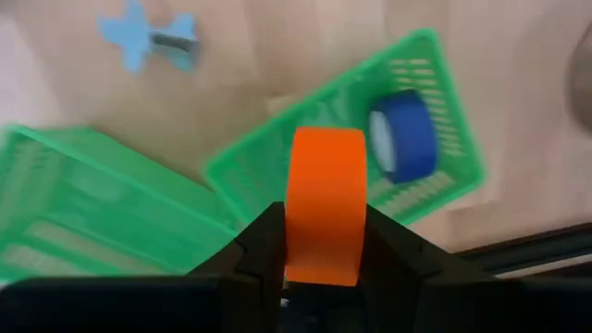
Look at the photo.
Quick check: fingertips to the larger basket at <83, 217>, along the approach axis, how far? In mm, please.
114 mm

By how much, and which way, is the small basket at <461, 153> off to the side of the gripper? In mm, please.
100 mm right

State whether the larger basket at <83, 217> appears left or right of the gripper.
left

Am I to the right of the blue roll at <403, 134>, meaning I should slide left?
no

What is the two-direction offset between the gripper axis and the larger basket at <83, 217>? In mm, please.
181 mm left and 67 mm down

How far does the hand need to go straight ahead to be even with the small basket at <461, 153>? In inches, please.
3.7 in

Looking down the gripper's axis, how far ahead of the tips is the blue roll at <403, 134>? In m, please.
0.083 m

